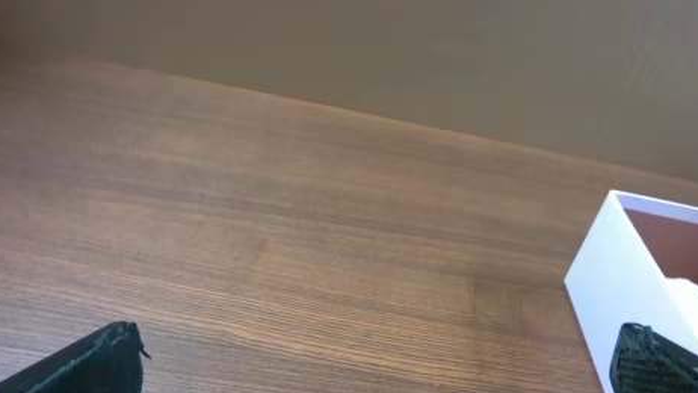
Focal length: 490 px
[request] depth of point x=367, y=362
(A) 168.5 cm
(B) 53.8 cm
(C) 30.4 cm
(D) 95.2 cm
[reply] (C)
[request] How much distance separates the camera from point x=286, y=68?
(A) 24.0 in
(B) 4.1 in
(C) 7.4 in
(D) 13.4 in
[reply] (A)
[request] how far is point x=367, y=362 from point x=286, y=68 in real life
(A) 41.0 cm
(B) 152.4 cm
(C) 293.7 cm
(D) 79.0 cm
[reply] (A)
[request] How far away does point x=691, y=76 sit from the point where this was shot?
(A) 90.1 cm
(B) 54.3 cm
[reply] (B)
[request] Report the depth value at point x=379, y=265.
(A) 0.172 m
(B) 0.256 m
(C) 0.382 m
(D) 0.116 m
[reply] (C)
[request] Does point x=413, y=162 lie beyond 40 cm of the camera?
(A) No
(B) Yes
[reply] (B)
